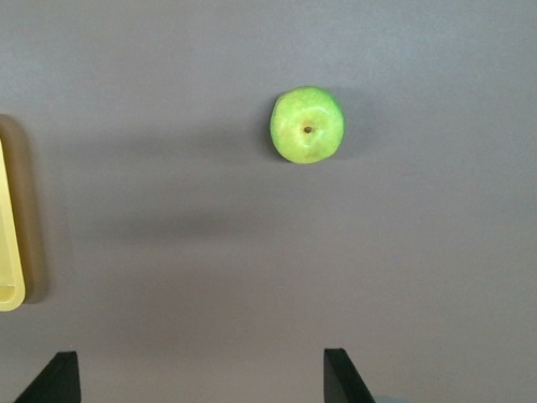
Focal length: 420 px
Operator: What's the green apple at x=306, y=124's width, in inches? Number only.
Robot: 2.8
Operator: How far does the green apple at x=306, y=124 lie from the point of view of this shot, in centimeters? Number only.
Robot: 40.9
